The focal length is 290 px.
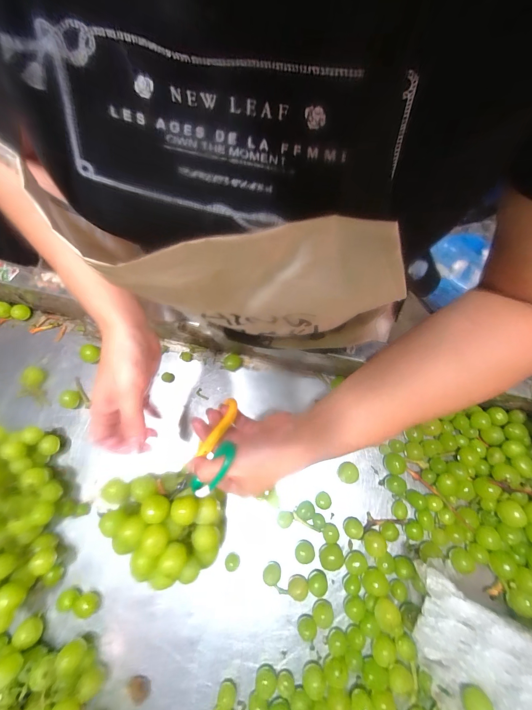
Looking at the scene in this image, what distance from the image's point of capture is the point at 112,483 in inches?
12.64

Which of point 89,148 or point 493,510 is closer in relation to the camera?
point 89,148

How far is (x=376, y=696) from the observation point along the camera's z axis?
1.020 ft

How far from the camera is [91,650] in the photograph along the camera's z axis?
35.1 centimetres

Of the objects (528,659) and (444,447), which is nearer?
(528,659)

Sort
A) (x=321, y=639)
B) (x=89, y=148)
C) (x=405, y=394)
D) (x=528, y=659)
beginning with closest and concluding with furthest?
(x=89, y=148) → (x=405, y=394) → (x=528, y=659) → (x=321, y=639)

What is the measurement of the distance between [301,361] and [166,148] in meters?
0.299

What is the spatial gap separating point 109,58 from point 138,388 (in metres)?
0.213

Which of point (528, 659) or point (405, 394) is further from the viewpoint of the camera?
point (528, 659)

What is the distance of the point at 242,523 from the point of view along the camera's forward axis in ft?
1.274

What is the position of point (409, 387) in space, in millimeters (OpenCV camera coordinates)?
(109, 24, 224)

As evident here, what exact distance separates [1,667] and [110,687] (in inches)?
4.60

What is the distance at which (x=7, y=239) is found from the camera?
0.676 meters

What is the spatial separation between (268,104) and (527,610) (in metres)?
0.530

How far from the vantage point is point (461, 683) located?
1.029 feet

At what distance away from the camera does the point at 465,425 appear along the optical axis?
39.8 centimetres

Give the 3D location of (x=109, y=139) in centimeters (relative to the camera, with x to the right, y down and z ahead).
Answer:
(-7.9, -10.9, 14.9)

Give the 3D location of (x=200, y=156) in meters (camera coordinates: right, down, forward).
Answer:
(-0.033, -0.099, 0.147)

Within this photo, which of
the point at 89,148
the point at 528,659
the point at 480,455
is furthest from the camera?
the point at 480,455

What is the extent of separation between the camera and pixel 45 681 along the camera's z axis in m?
0.311

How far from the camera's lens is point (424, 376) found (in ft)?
0.729

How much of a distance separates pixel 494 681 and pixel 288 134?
18.61 inches

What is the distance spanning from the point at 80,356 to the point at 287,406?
1.038 feet
